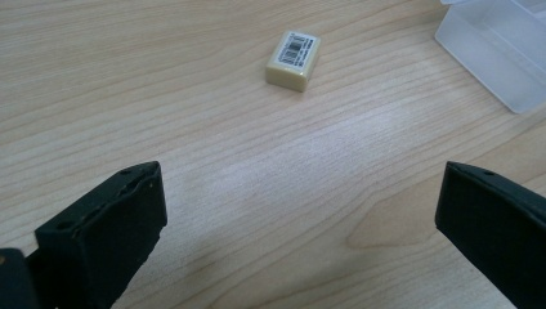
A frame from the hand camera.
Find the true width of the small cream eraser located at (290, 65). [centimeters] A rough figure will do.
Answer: 2 cm.
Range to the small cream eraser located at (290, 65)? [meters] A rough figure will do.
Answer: 0.15 m.
